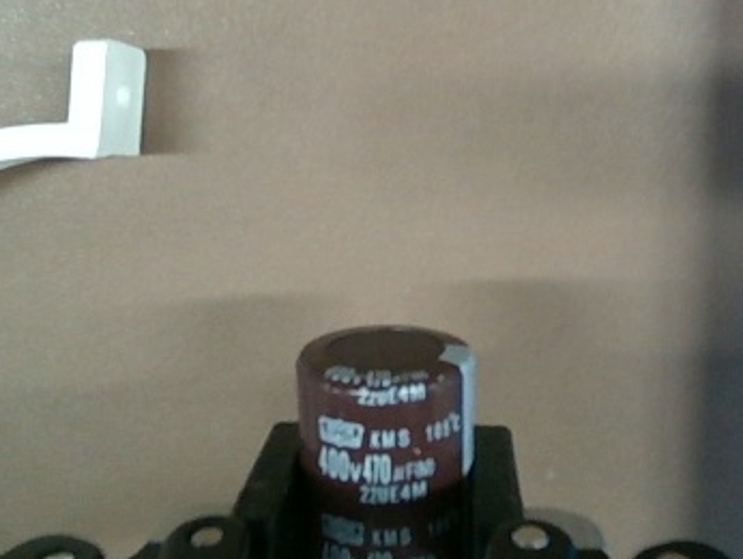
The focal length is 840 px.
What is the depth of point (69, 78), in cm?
19.8
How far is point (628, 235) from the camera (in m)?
0.207
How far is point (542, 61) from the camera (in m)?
0.201
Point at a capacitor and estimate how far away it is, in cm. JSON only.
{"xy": [387, 392], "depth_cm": 12.7}
